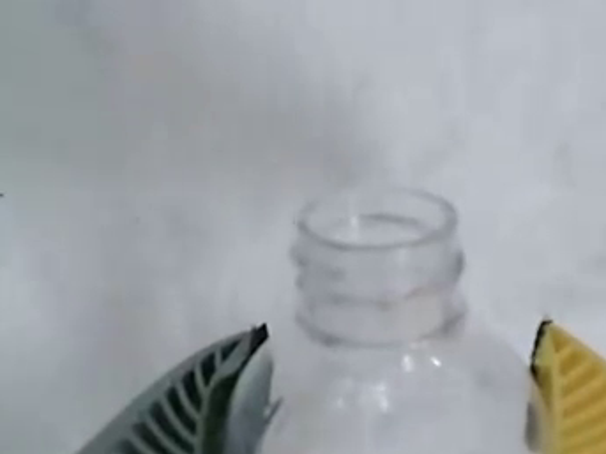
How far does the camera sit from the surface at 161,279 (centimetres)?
It's roughly 16 centimeters from the lens.
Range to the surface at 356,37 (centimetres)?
Around 15 centimeters.
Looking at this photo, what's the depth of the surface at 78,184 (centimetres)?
Roughly 16 centimeters.
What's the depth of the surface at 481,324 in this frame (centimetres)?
Looks like 16 centimeters.
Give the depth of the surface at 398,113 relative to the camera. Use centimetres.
I'd say 15 centimeters.
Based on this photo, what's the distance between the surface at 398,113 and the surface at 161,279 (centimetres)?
roughly 6 centimeters
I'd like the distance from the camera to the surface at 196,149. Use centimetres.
About 16 centimeters.
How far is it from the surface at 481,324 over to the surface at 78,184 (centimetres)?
9 centimeters or so.
